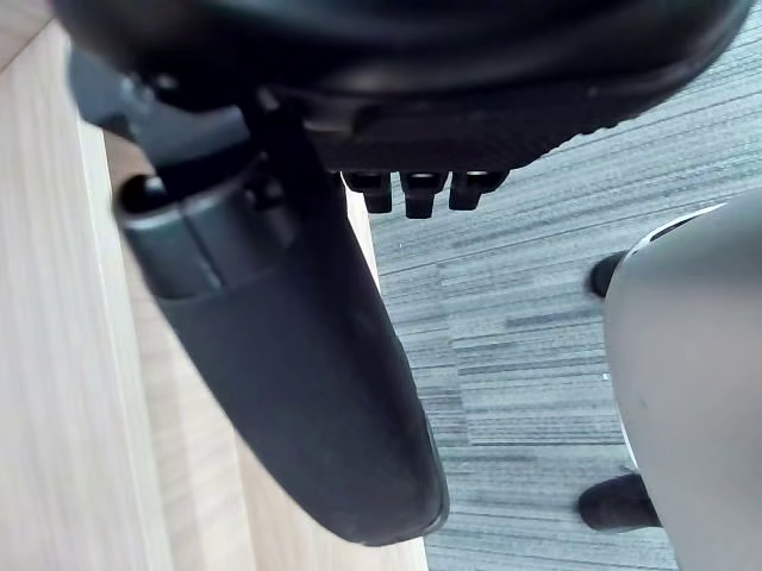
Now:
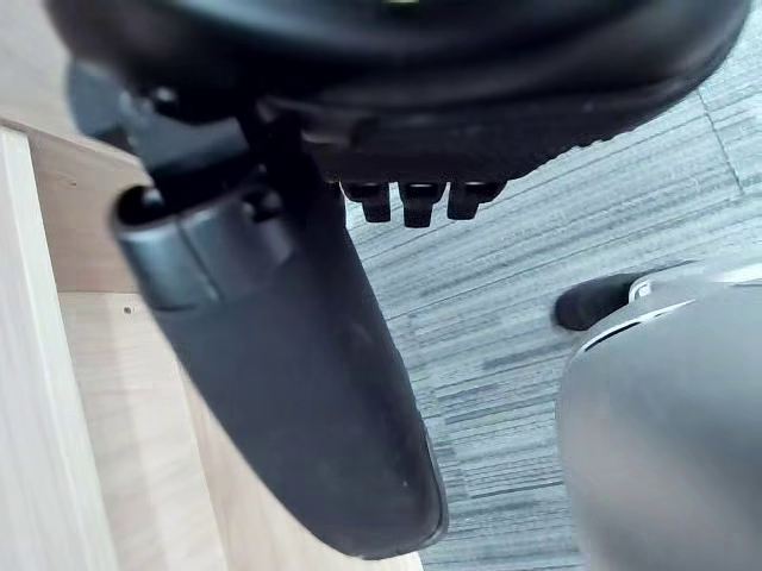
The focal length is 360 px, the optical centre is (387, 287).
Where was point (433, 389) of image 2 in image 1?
[451, 340]
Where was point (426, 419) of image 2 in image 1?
[440, 366]
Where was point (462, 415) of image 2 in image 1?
[476, 368]
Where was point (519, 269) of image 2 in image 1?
[561, 229]
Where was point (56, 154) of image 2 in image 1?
hidden
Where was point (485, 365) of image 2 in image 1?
[507, 323]
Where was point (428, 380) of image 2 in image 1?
[447, 330]
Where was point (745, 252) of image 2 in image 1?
out of view
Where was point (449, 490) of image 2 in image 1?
[452, 435]
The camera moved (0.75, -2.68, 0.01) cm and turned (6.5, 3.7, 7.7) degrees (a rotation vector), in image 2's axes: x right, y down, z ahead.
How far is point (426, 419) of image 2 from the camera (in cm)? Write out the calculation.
Same point in image 1: (440, 366)
Lens distortion: small
With the camera's turn undone = (440, 366) rotated by (-6.5, -3.7, -7.7) degrees = (431, 403)
Disparity in y = 403 − 419 = -16 px
Pixels from centre = 403 − 287 = 116 px
Depth = (focal length × move down − pixels from centre × move ahead) ÷ disparity = (360 × (-2.68) − 116 × 0.01) ÷ (-16) = (-964.8 − 1.16) ÷ (-16) = -965.96 ÷ (-16) = 60.4 cm
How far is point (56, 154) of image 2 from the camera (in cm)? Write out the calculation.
Same point in image 1: hidden, so can't triangulate
Depth by eye ≈ 29.2 cm
